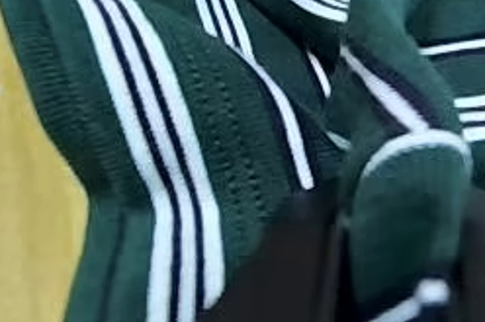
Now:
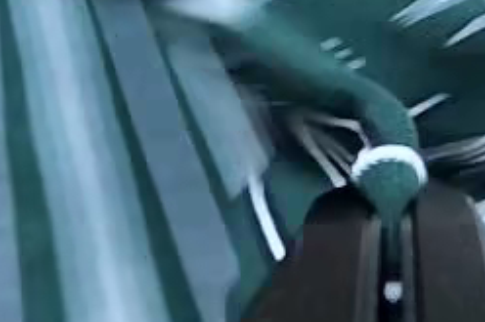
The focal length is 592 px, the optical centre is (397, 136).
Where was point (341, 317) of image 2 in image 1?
on the gripper
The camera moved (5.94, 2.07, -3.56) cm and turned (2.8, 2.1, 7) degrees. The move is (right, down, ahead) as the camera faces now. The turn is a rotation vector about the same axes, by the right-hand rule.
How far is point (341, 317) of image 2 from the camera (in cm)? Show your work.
Same point in image 1: it moves with the camera, so can't triangulate
Estimated depth ~ 6.5 cm
